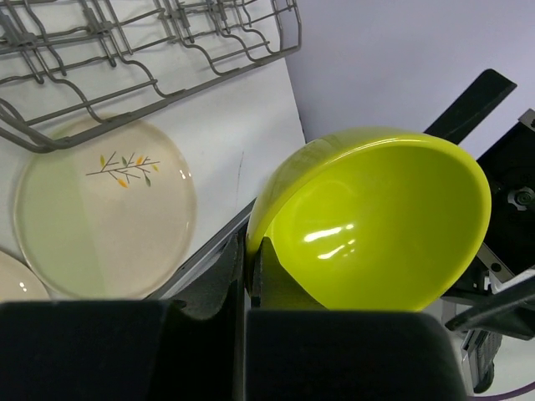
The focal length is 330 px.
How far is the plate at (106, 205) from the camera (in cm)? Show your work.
Real span ≈ 20.8 cm
Edge pixels: (22, 249), (194, 190)
Span in the image = sqrt((194 - 22)^2 + (249 - 190)^2) = 182 px
Depth = focal length * real span / span in the image = 330 * 20.8 / 182 = 37.7 cm
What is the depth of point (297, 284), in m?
0.090
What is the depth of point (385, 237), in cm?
18.1
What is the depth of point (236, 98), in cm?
53.7
